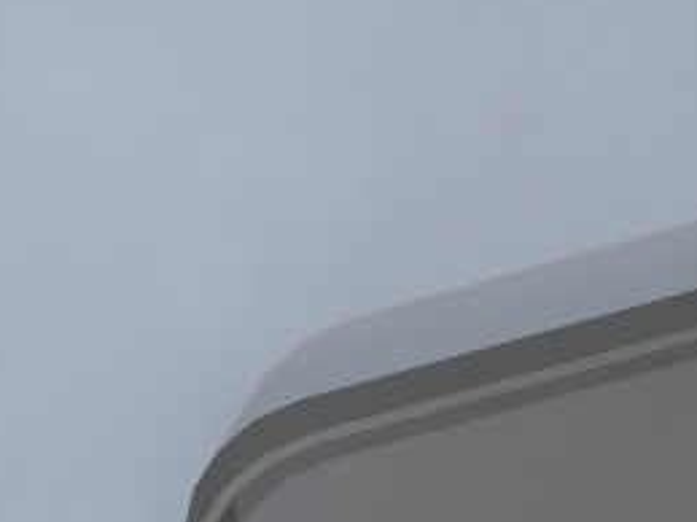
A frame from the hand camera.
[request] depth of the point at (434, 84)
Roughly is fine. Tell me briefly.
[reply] 16 centimeters from the camera.
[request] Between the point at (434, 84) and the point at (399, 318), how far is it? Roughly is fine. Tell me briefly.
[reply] Around 4 centimeters.
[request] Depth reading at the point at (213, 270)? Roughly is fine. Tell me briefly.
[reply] Estimated at 16 centimeters.
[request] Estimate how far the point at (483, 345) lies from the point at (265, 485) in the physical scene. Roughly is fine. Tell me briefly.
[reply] 5 centimeters
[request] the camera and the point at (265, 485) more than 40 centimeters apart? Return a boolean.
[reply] false
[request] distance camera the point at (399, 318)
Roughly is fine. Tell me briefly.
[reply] I'd say 17 centimeters.
